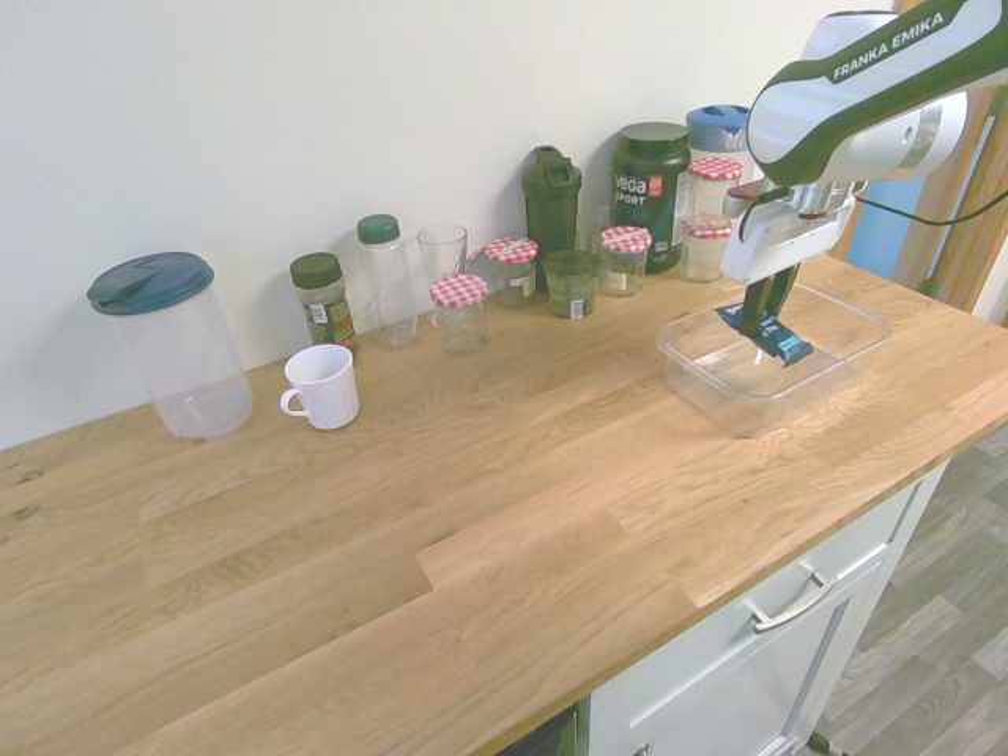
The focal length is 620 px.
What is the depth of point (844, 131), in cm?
47.3
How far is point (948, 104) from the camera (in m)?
0.510
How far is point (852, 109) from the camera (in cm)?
45.7
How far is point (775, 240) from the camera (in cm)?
66.2
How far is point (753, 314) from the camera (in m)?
0.747
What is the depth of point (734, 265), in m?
0.659
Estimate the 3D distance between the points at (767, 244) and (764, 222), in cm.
3.0
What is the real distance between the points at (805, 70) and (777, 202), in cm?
17.3
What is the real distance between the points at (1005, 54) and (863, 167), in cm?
15.9
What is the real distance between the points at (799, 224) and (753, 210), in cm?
8.4
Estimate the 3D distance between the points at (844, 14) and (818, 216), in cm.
18.8
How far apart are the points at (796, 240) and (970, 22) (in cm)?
31.5
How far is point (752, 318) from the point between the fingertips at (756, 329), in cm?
3.4
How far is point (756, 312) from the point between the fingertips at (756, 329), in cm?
4.4
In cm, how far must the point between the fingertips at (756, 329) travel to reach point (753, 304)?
5.2
